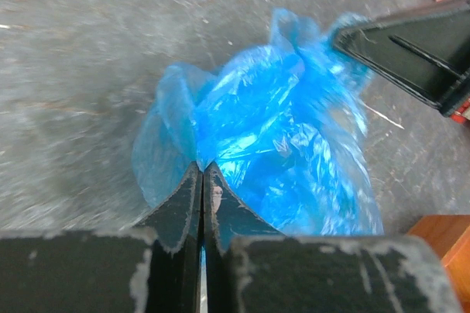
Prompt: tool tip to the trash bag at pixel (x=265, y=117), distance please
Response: 5.4 centimetres

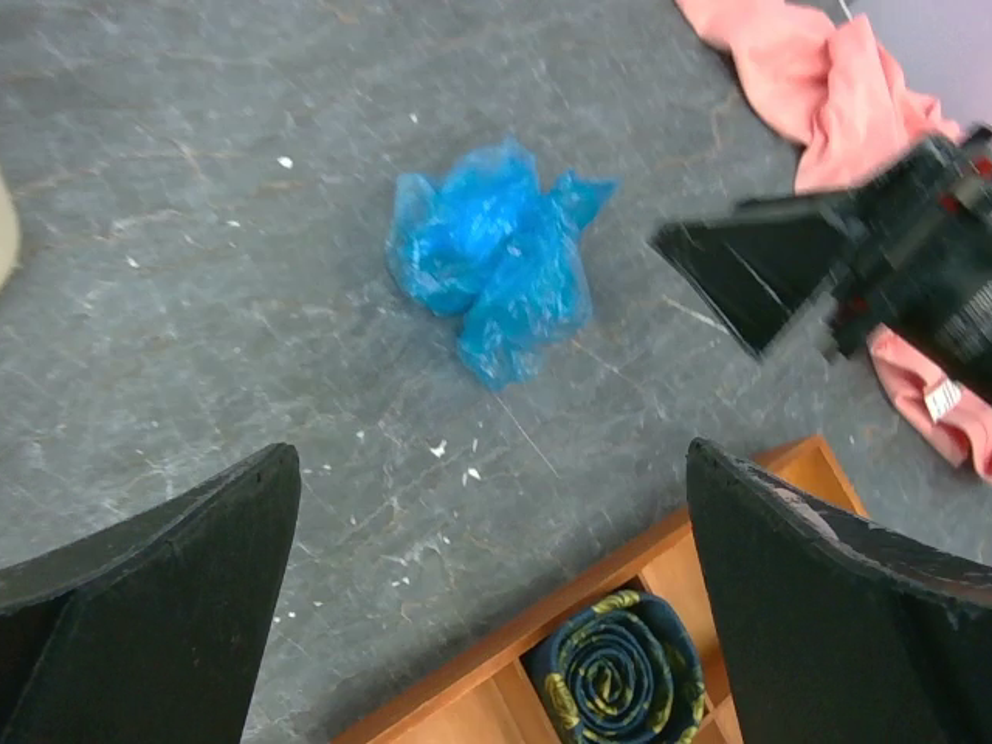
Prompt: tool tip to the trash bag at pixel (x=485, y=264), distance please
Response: 23.7 centimetres

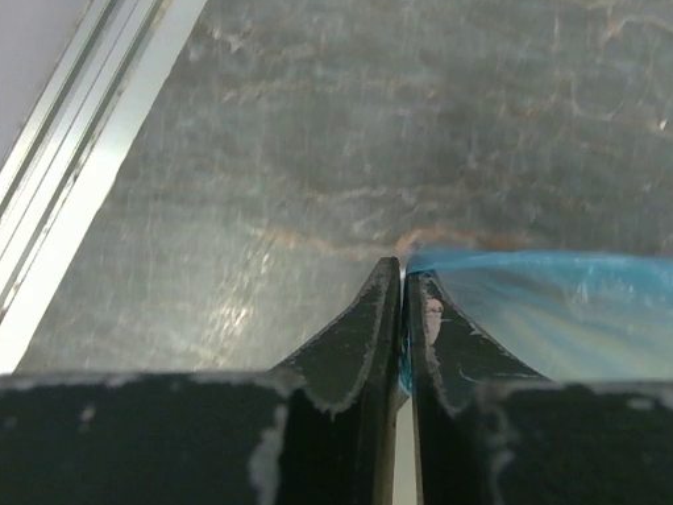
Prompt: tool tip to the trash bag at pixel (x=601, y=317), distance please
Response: 26.6 centimetres

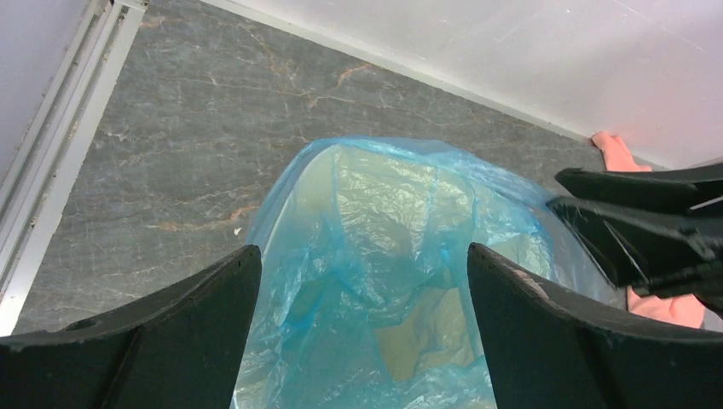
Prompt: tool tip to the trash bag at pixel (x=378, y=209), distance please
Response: 10.9 centimetres

